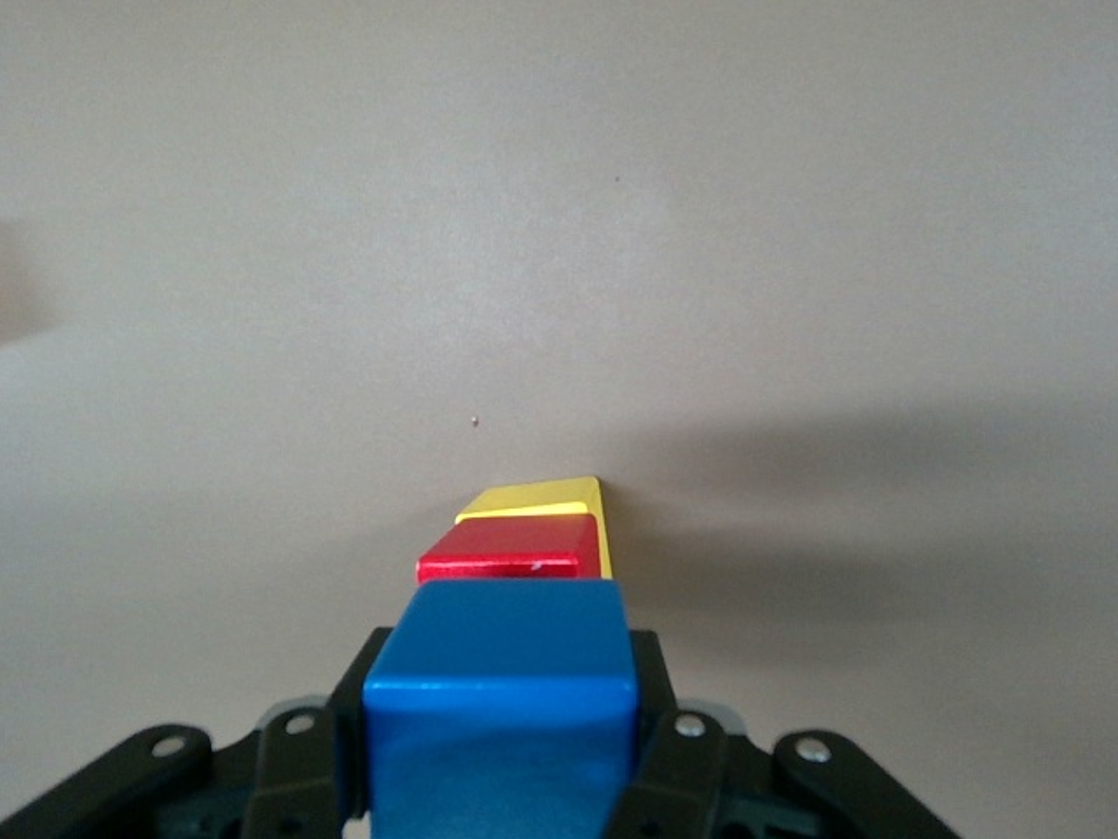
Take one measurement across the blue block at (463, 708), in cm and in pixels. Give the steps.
Real size ≈ 4.9 cm
Endpoints: (365, 708), (636, 708)
Apparent size = 636 - 365 = 271 px
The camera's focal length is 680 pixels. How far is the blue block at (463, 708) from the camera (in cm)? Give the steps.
Depth = focal length * real size / apparent size = 680 * 4.9 / 271 = 12.3 cm
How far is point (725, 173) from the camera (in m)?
0.263
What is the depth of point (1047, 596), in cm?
26.5
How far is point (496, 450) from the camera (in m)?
0.287
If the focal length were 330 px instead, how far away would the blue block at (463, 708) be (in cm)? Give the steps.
Depth = focal length * real size / apparent size = 330 * 4.9 / 271 = 6.0 cm
